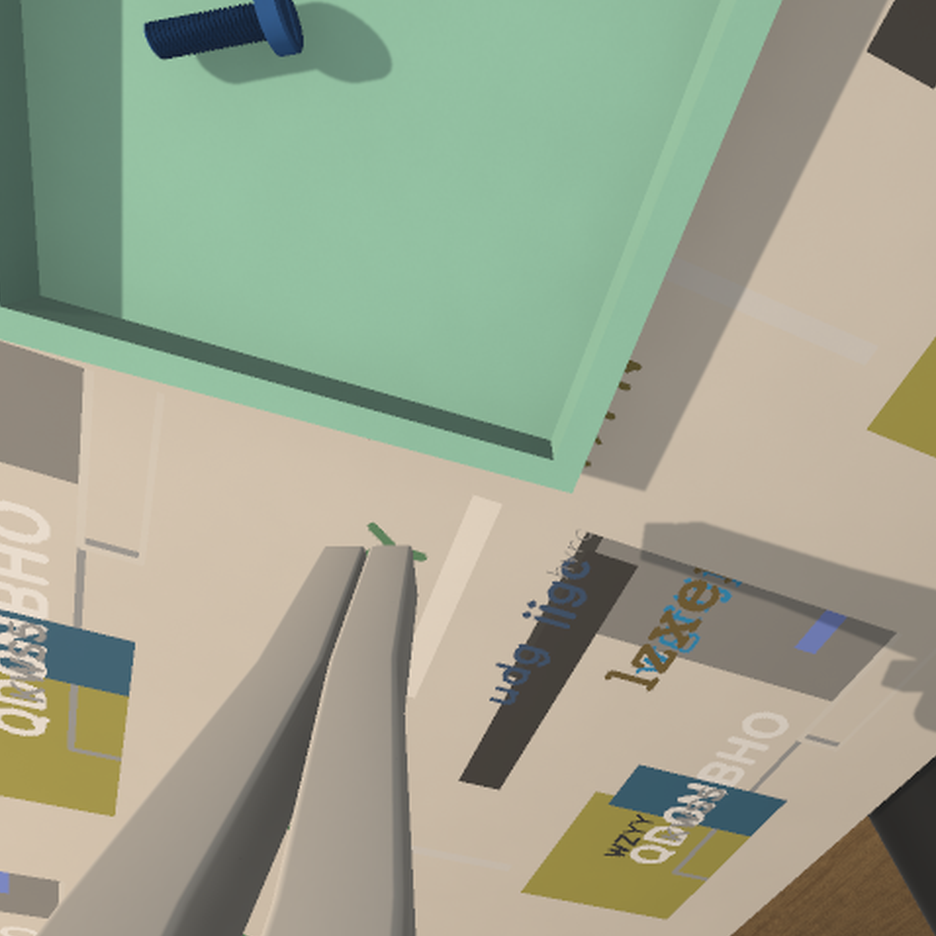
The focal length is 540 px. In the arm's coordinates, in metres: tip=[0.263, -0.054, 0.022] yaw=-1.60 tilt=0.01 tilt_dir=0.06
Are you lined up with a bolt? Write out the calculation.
Bolt: at (232, 26)
Going straight down, the gripper lands at: (410, 459)
Error right in the picture ≈ -0.022 m
Error up in the picture ≈ 0.097 m
Picture right, in the arm's axes = (cos(yaw), sin(yaw)) = (cos(-1.60), sin(-1.60)) = (-0.029, -1.000)
Picture up, in the arm's axes = (-sin(yaw), cos(yaw)) = (1.000, -0.029)
Move = error right * picture right + error up * picture up = -0.022 * (-0.029, -1.000) + 0.097 * (1.000, -0.029) = (0.098, 0.019) m
Target = tip + move = (0.263, -0.054) + (0.098, 0.019) = (0.361, -0.035) m
Distance to move = sqrt(0.098^2 + 0.019^2) = 0.100 m
Lined up (within 0.02 m)? 0.100 >= 0.02, so no
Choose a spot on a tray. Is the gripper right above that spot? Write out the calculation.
Tray: at (369, 163)
Going straight down, the gripper lands at: (410, 459)
Error right in the picture ≈ -0.001 m
Error up in the picture ≈ 0.075 m
Picture right, in the arm's axes = (cos(yaw), sin(yaw)) = (cos(-1.60), sin(-1.60)) = (-0.029, -1.000)
Picture up, in the arm's axes = (-sin(yaw), cos(yaw)) = (1.000, -0.029)
Move = error right * picture right + error up * picture up = -0.001 * (-0.029, -1.000) + 0.075 * (1.000, -0.029) = (0.075, -0.001) m
Target = tip + move = (0.263, -0.054) + (0.075, -0.001) = (0.338, -0.055) m
Distance to move = sqrt(0.075^2 + (-0.001)^2) = 0.075 m
Lined up (within 0.02 m)? 0.075 >= 0.02, so no
